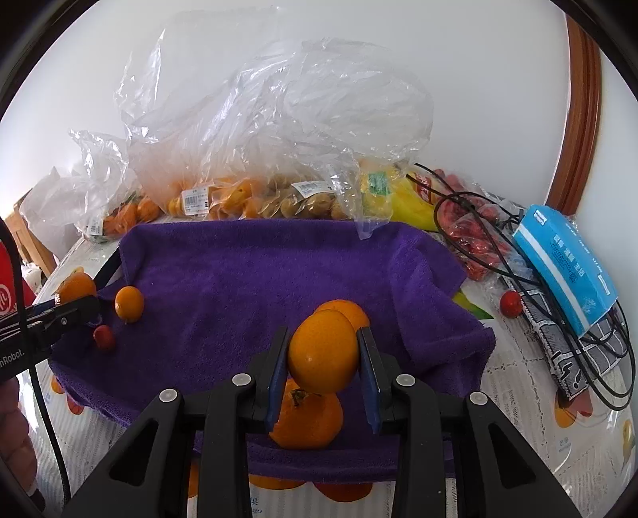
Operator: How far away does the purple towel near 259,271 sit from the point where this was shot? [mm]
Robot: 232 mm
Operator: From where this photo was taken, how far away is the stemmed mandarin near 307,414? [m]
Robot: 0.105 m
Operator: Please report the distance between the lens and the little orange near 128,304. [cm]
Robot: 16.8 cm
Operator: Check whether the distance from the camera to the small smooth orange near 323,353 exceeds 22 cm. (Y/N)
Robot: N
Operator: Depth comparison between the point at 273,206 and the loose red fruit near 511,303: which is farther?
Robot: The point at 273,206
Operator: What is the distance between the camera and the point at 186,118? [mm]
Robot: 182 mm
